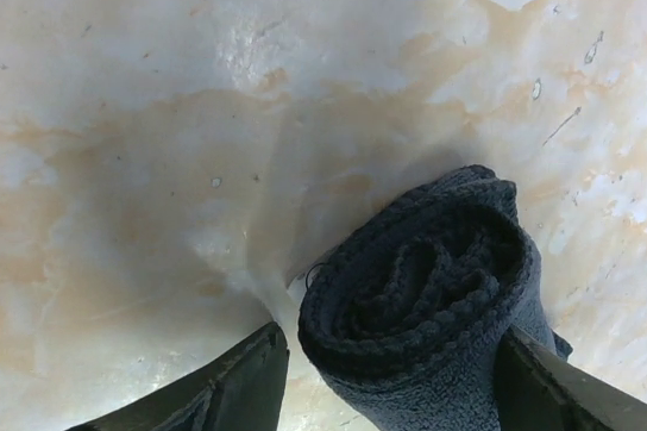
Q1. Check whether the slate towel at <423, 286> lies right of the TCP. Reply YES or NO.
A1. YES

